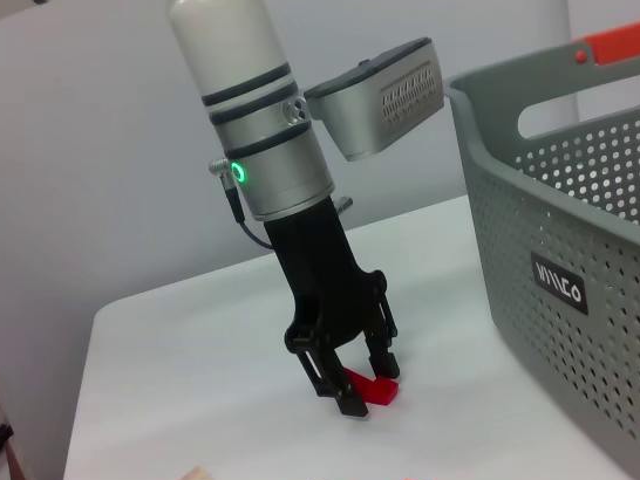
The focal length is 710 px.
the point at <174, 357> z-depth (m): 0.63
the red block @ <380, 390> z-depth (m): 0.50
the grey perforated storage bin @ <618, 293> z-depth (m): 0.33
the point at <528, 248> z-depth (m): 0.41
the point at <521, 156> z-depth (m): 0.54
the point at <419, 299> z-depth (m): 0.62
